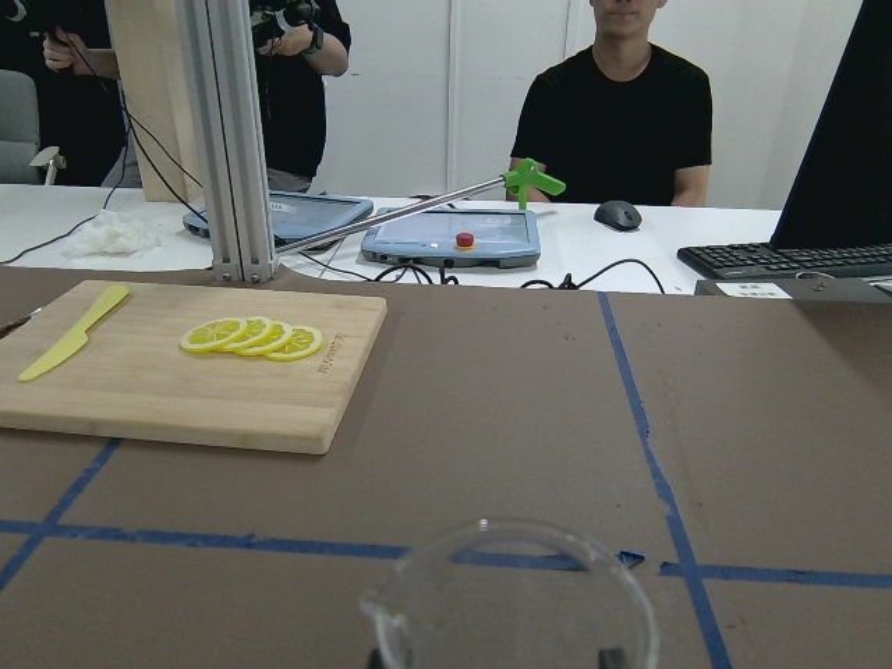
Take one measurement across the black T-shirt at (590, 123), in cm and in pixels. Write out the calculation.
True size ≈ 46.7 cm
Edge pixels: (518, 122), (710, 127)
Apparent size = √((710 − 518)² + (127 − 122)²) = 192 px
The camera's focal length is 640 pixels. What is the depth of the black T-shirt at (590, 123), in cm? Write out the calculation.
Distance = focal length × true size / apparent size = 640 × 46.7 / 192 = 155.7 cm
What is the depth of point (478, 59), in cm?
239.8
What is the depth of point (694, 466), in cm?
46.6
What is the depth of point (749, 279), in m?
0.983
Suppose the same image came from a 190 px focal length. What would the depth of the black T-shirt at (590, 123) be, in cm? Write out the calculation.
Distance = focal length × true size / apparent size = 190 × 46.7 / 192 = 46.2 cm
